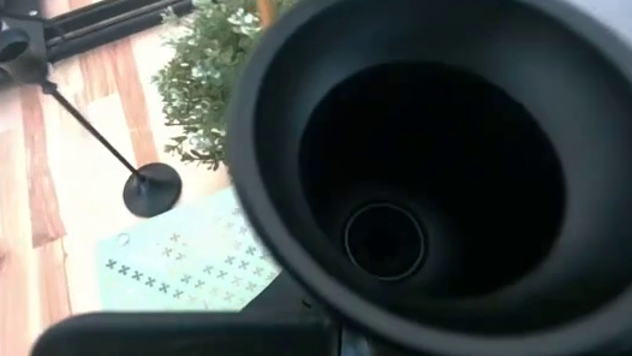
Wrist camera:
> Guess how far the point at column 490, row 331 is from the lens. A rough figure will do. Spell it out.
thirty-nine millimetres
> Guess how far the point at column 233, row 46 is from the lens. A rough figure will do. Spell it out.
two hundred eighty-one millimetres
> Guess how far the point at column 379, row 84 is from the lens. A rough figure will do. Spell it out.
eighty-two millimetres
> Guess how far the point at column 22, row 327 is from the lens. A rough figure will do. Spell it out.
three hundred ninety-one millimetres
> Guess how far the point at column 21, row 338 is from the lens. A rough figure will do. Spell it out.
three hundred eighty-six millimetres
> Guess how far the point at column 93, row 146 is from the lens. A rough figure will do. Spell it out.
four hundred eighty-eight millimetres
